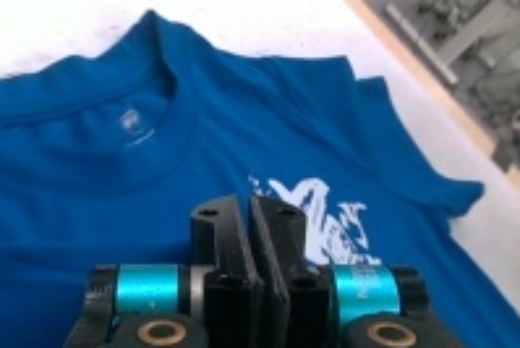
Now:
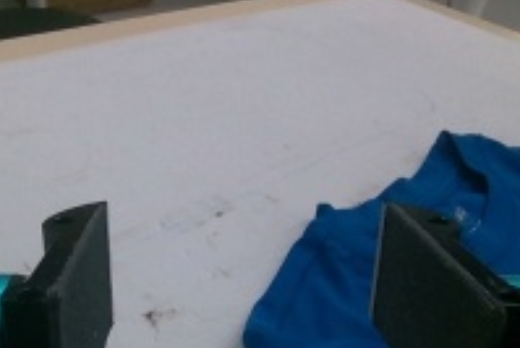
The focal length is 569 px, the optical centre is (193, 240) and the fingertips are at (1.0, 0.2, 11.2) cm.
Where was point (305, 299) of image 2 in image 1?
out of view
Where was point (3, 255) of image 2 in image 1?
out of view
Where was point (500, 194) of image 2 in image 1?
[186, 105]
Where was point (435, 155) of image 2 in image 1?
[132, 37]
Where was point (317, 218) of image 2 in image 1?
out of view
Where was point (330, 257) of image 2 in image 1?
out of view
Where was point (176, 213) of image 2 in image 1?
out of view
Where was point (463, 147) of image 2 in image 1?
[166, 37]
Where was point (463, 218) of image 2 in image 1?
[131, 125]
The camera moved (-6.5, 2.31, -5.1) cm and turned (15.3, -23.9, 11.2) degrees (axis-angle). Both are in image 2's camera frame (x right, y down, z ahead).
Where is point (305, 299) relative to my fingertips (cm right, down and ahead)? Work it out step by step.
Match in image 1: out of view, so can't triangulate
Depth ≈ 23.7 cm
Right of the camera = (x - centre x) · depth / focal length = (305 - 193) · 23.7 / 569 = 4.7 cm
Down from the camera = (y - centre y) · depth / focal length = (299 - 240) · 23.7 / 569 = 2.5 cm
Offset = (right, down, depth) - fingertips = (4.7, 2.5, 23.7) - (1.0, 0.2, 11.2) = (3.7, 2.3, 12.5) cm
Would the fingertips close on that exact spot? no
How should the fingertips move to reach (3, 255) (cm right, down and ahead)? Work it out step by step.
Match in image 1: out of view, so can't triangulate
Depth ≈ 24.3 cm
Right of the camera = (x - centre x) · depth / focal length = (3 - 193) · 24.3 / 569 = -8.1 cm
Down from the camera = (y - centre y) · depth / focal length = (255 - 240) · 24.3 / 569 = 0.6 cm
Offset = (right, down, depth) - fingertips = (-8.1, 0.6, 24.3) - (1.0, 0.2, 11.2) = (-9.1, 0.4, 13.1) cm
Would the fingertips close on that exact spot? no
